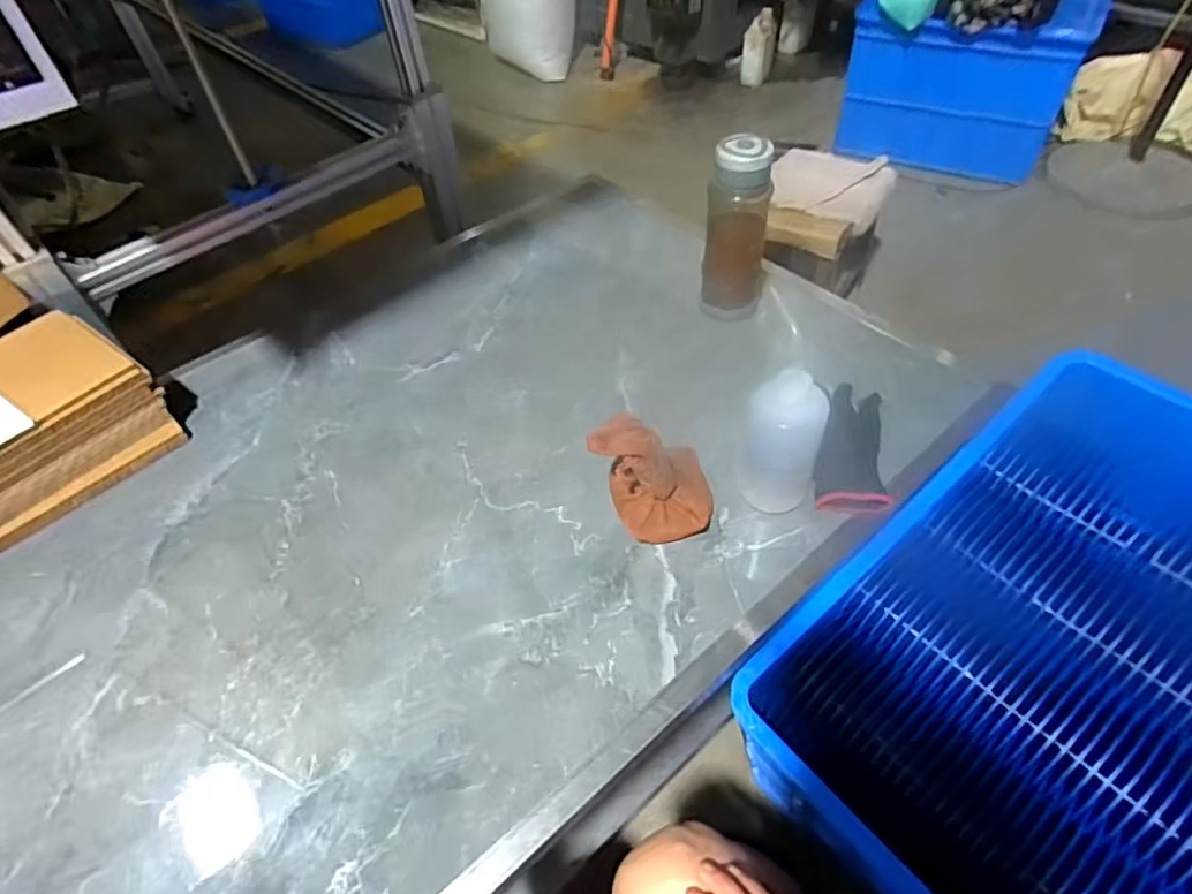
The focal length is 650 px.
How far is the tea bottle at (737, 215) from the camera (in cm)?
83.3
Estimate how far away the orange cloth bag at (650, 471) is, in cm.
65.1
